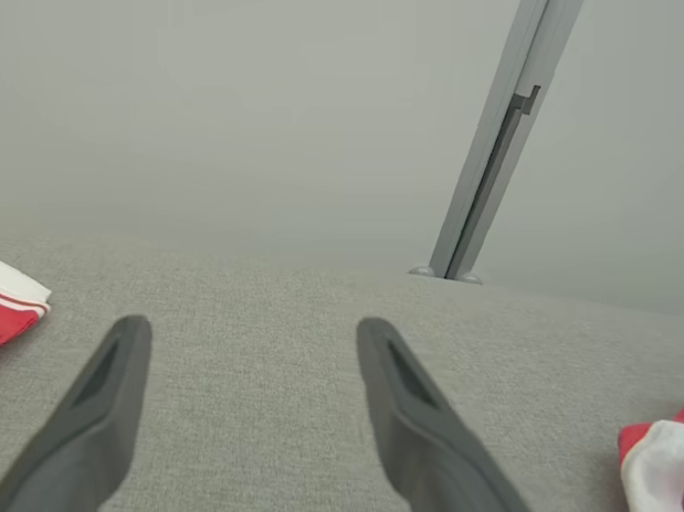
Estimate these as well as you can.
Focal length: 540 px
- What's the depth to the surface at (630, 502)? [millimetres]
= 246
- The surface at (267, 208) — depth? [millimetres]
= 737
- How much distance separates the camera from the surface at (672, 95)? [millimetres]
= 720
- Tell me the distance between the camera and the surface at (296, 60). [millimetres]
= 661
